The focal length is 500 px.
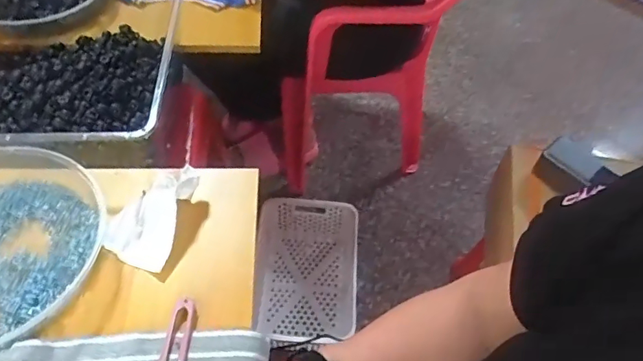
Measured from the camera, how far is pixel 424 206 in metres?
1.219

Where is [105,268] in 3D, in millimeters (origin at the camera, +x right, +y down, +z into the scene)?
(-215, 87, 494)

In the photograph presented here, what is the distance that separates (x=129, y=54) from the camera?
0.699m

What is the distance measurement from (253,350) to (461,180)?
935 millimetres

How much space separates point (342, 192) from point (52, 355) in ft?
2.875

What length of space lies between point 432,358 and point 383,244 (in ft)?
2.408

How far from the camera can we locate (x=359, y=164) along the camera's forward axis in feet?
4.158

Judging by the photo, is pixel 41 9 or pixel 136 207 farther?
pixel 41 9

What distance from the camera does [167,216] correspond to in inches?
20.58

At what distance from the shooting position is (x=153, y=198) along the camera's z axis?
53.8 centimetres

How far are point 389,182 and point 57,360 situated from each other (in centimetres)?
93.2

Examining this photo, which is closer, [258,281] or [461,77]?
[258,281]

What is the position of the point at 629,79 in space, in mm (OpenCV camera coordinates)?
(951, -313, 1530)

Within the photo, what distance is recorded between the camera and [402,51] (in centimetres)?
99.3

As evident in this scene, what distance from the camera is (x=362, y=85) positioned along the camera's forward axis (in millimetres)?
1060

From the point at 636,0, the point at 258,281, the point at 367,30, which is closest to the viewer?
the point at 367,30

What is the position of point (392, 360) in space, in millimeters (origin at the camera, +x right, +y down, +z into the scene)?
(60, 154, 423)

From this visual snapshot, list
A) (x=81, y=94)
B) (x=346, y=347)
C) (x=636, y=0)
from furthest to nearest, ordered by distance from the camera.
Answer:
(x=636, y=0) → (x=81, y=94) → (x=346, y=347)

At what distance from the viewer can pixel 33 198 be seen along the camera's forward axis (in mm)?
538

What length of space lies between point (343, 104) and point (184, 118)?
2.190 feet

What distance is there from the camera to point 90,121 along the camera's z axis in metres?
0.595

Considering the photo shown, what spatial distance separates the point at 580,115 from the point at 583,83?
5.35 inches

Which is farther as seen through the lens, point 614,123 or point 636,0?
point 636,0
